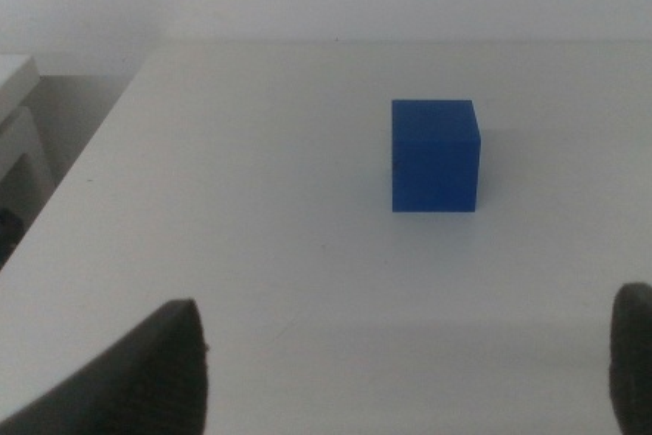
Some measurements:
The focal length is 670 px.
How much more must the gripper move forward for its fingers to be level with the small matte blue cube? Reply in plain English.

25 cm from the fingertips.

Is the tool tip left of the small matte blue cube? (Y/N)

Y

